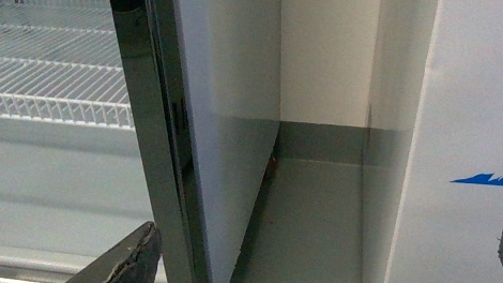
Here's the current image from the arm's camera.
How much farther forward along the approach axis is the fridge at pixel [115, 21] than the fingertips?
Something like 246 mm.
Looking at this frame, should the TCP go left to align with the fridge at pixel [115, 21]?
Yes
